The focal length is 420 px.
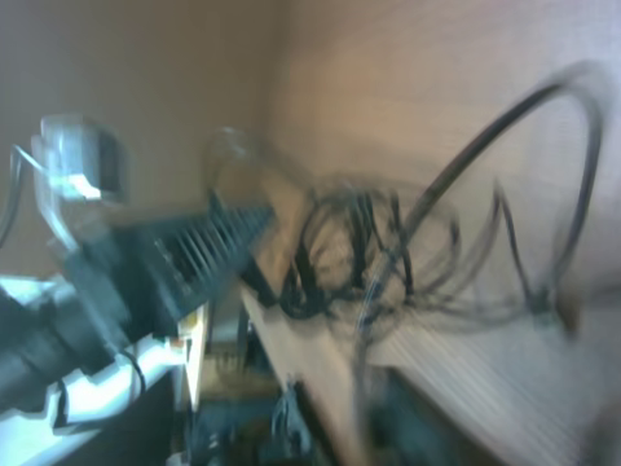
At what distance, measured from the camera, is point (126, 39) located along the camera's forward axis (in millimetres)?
726

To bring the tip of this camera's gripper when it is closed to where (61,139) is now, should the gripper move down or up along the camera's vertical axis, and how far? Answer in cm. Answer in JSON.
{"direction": "up", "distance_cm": 8.7}

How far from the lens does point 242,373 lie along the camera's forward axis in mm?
2493

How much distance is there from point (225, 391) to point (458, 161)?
7.971ft

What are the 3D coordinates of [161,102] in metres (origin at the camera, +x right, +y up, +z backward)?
(-0.284, 0.246, -0.777)

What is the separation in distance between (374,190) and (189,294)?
27.0 cm

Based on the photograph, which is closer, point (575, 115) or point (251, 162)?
point (575, 115)

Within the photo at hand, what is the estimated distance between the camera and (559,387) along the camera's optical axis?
248mm

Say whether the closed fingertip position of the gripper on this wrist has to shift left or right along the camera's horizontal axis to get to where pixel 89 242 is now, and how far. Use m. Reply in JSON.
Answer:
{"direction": "left", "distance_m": 0.102}

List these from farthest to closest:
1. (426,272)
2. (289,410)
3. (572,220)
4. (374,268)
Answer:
(289,410)
(374,268)
(426,272)
(572,220)

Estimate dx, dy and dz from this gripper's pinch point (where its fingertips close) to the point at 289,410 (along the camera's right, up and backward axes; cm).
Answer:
(-2.4, -20.8, -47.6)

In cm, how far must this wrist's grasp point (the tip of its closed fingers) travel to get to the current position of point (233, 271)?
14.7

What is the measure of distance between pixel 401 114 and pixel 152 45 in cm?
55.1

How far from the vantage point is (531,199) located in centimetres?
27.3

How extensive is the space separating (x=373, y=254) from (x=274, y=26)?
0.56 metres

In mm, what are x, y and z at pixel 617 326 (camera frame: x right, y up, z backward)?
(157, -48, -222)

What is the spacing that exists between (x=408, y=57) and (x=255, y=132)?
1.611 feet

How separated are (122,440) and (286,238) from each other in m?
0.64

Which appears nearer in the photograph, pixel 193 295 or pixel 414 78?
pixel 193 295

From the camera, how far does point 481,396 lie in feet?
0.98

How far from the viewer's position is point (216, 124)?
823mm

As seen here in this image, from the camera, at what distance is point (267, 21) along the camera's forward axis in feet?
2.60

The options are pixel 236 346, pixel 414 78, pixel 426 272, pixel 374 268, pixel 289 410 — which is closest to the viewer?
pixel 426 272

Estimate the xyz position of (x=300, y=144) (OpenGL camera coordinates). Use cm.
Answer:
(-1.6, 13.8, -65.7)

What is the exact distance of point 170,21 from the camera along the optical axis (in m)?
0.74

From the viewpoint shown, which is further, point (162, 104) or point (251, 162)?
point (251, 162)

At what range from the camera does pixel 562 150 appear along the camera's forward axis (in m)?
0.26
